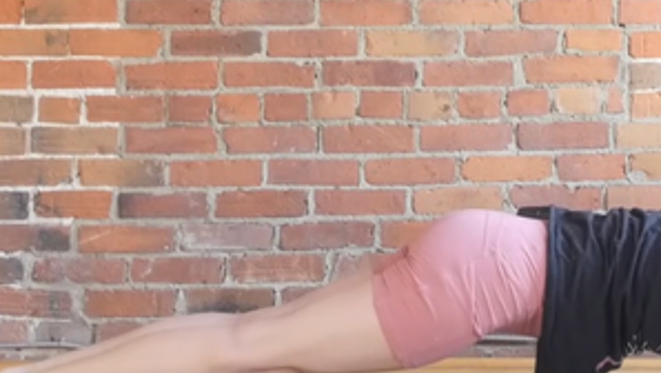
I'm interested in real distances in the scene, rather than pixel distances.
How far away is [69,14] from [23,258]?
0.70 m

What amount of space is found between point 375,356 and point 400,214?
117cm

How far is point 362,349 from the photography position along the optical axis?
3150 millimetres

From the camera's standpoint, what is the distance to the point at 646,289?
304 centimetres

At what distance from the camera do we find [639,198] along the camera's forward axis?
13.8ft

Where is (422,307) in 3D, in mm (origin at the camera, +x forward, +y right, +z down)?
(3115, 189, 247)

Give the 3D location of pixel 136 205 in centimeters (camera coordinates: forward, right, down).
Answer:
(437, -54, 5)

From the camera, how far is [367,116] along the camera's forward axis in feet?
14.0

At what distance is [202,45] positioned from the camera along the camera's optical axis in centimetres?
429

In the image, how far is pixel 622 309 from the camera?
3066 millimetres

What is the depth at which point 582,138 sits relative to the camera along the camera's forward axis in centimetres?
420

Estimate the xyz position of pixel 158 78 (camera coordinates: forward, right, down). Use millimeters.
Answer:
(4311, -479, -303)

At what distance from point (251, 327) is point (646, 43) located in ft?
5.13

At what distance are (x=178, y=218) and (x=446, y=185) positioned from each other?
30.1 inches

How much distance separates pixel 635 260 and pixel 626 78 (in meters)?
1.21

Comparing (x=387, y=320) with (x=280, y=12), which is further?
(x=280, y=12)

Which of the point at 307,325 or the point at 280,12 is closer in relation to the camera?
the point at 307,325

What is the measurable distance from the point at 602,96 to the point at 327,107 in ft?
2.53

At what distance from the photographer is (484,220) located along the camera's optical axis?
10.5 feet

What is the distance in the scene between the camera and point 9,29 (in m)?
4.35
